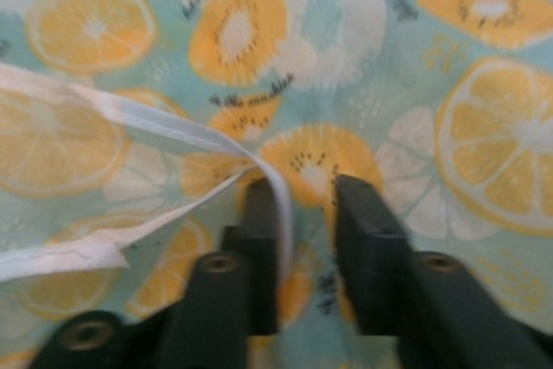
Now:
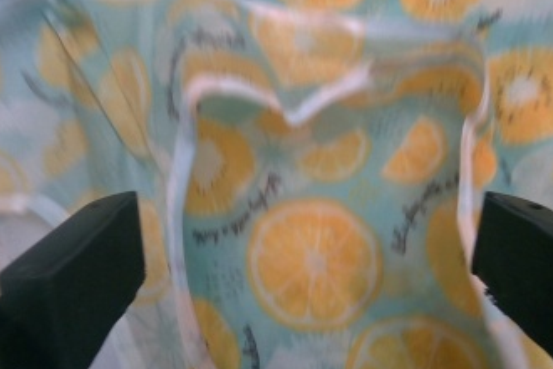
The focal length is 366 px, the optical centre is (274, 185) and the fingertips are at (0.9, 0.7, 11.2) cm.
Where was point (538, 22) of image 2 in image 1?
[329, 91]
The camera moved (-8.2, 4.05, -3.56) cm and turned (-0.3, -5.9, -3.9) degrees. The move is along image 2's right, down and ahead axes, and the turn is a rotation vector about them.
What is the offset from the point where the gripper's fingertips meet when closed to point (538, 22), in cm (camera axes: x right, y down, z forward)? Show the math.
In image 1: (329, 91)
Lens distortion: small
With the camera's turn undone = (329, 91) rotated by (0.3, 5.9, 3.9) degrees = (375, 92)
Parallax in x = 375 − 538 = -163 px
Pixels from centre = 375 − 274 = 101 px
Depth = (focal length × move right − pixels from centre × move ahead) ÷ parallax = (366 × (-8.2) − 101 × (-3.56)) ÷ (-163) = (-3001.2 − (-359.56)) ÷ (-163) = -2641.64 ÷ (-163) = 16.2 cm
Right of the camera ≈ 11.9 cm
Down from the camera ≈ -7.3 cm
Offset = (right, down, depth) − fingertips = (11.9, -7.3, 16.2) − (0.9, 0.7, 11.2) = (11.0, -8.0, 5.0) cm
Between the fingers? no
